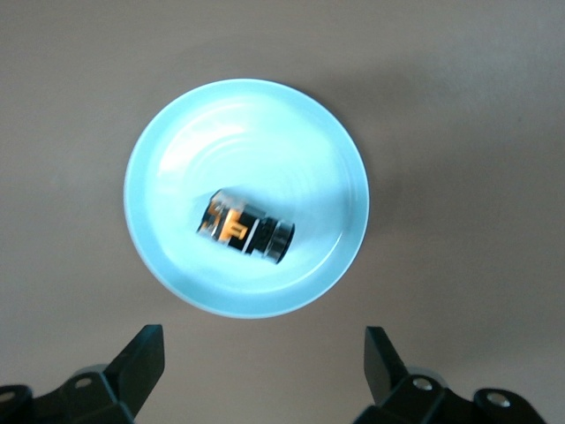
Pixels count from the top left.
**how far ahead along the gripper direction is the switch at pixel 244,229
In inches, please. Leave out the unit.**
3.2

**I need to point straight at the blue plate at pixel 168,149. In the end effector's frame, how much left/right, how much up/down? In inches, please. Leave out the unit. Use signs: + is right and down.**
-3.1, -4.1

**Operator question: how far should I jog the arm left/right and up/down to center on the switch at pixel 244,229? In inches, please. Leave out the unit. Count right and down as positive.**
-0.7, -1.8

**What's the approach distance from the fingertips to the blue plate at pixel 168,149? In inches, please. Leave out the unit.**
4.0

